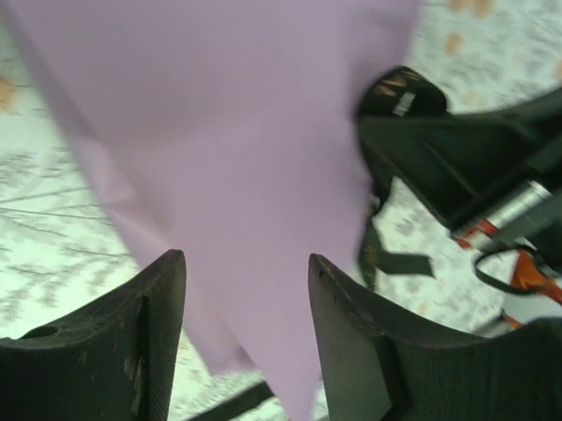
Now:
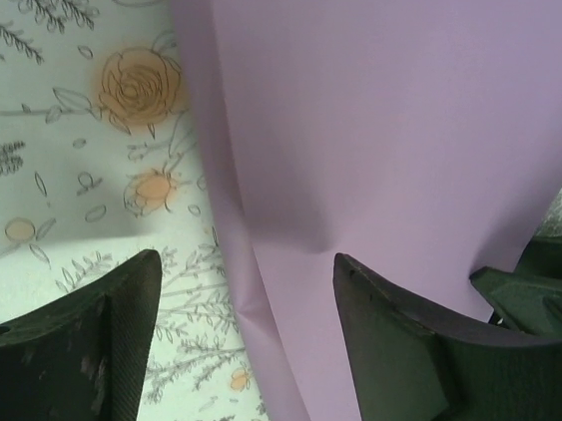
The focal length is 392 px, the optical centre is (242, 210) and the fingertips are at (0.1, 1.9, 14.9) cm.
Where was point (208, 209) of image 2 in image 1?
[54, 111]
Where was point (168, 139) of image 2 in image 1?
out of view
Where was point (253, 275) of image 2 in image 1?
[113, 175]
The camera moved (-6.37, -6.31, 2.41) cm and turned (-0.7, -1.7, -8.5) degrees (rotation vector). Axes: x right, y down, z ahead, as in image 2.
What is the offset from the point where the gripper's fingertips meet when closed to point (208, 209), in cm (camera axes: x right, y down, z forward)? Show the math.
In image 1: (54, 111)
Lens distortion: small
With the camera's turn undone = (54, 111) rotated by (0.7, 1.7, 8.5) degrees = (84, 82)
Shift in y = 82 - 209 = -127 px
Pixels from centre = 82 - 210 = -128 px
Depth = (focal length * move down - pixels from centre * move ahead) / shift = (392 * (-6.31) - (-128) * 2.41) / (-127) = (-2473.52 - (-308.48)) / (-127) = -2165.04 / (-127) = 17.0 cm
Right of the camera = (x - centre x) * depth / focal length = (208 - 242) * 17.0 / 392 = -1.5 cm
Down from the camera = (y - centre y) * depth / focal length = (209 - 210) * 17.0 / 392 = 0.0 cm
From the fingertips = (right, down, depth) - fingertips = (-1.5, 0.0, 17.0) - (0.1, 1.9, 14.9) = (-1.6, -1.9, 2.1) cm
Would closing now pinch that exact spot? no
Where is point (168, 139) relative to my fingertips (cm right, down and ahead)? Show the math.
In image 1: out of view, so can't triangulate
Estimated depth ≈ 14.9 cm
Right of the camera = (x - centre x) * depth / focal length = (168 - 242) * 14.9 / 392 = -2.8 cm
Down from the camera = (y - centre y) * depth / focal length = (139 - 210) * 14.9 / 392 = -2.7 cm
From the fingertips = (right, down, depth) - fingertips = (-2.8, -2.7, 14.9) - (0.1, 1.9, 14.9) = (-2.9, -4.6, 0.0) cm
Would closing now pinch that exact spot? no
